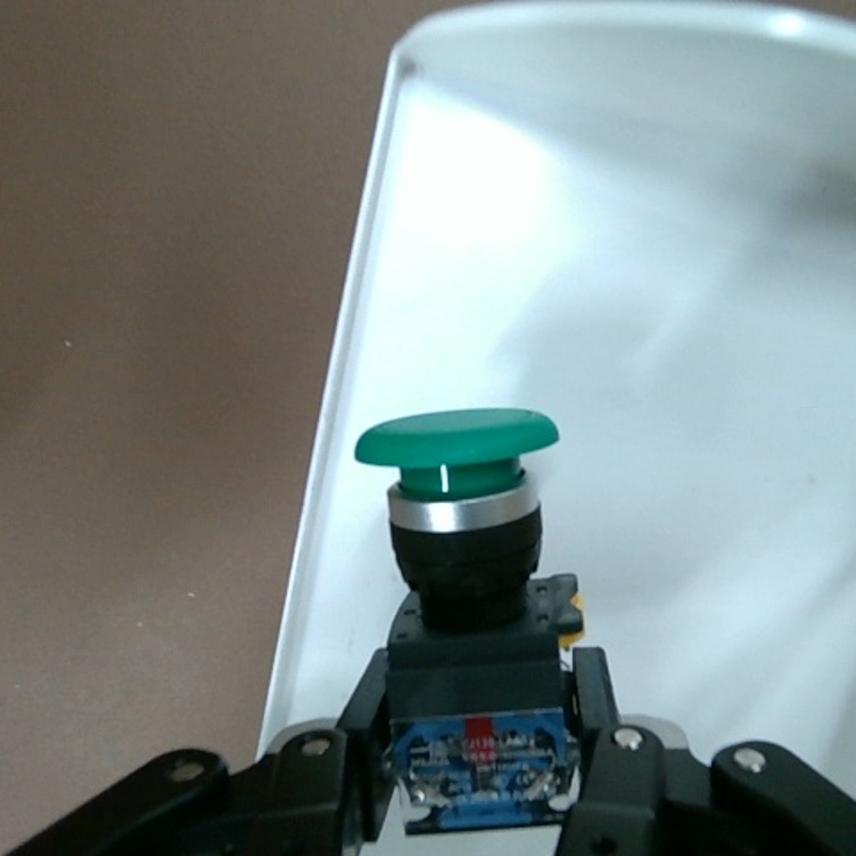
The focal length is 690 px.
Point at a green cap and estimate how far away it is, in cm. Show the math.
Position in the image: (452, 453)
Opposite edges: (365, 462), (544, 447)
Size in the image = √((544 − 365)² + (462 − 447)²) = 180 px
Real size ≈ 3.3 cm
Depth = focal length × real size ÷ size in the image = 690 × 3.3 ÷ 180 = 12.7 cm
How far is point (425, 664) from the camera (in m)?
0.125
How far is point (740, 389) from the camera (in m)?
0.228
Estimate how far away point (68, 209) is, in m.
0.258
